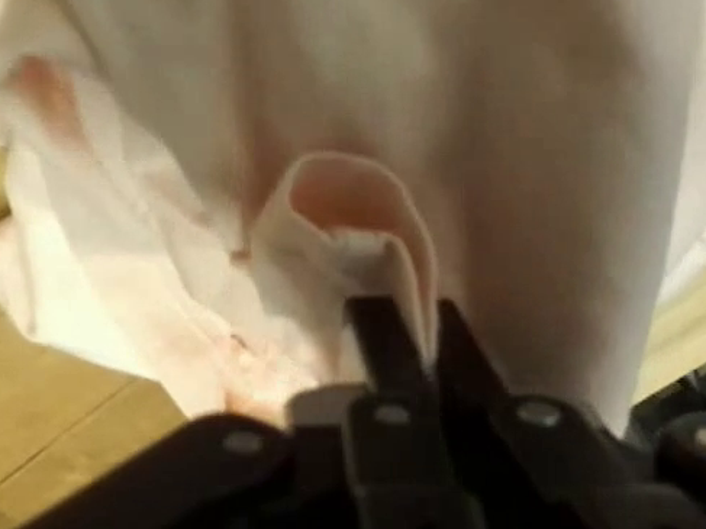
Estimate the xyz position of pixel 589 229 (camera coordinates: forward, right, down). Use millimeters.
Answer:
(167, 35, -5)

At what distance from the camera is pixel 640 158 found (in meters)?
0.164

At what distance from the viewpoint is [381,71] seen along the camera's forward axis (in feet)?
0.552

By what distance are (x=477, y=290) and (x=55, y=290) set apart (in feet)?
0.399

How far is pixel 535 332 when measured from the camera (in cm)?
17.2

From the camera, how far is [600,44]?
0.161 meters

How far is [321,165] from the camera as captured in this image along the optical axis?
0.544 feet

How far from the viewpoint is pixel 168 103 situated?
0.581 ft

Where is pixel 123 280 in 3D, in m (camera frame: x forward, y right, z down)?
(0.242, -0.053, 0.004)

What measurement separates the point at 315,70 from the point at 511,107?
0.031 meters

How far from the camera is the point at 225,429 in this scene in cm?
12.1

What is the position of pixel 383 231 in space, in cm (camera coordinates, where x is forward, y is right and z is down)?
(16.6, 0.4, -0.5)

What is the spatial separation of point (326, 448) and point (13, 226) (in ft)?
0.519

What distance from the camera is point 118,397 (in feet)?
1.108

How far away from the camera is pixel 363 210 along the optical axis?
167 millimetres

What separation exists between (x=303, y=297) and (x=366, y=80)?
0.118ft

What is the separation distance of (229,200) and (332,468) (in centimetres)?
6.9

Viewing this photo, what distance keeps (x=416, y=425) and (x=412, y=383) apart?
0.014m
